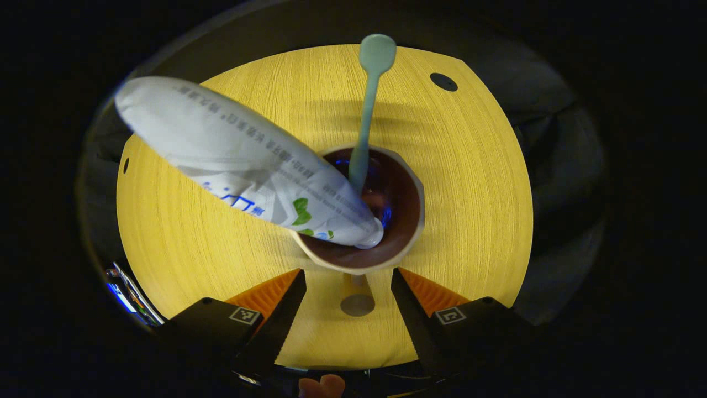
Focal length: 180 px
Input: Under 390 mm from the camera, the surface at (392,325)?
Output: Yes
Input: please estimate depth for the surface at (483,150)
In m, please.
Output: Roughly 0.197 m
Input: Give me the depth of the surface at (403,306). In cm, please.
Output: Roughly 10.0 cm
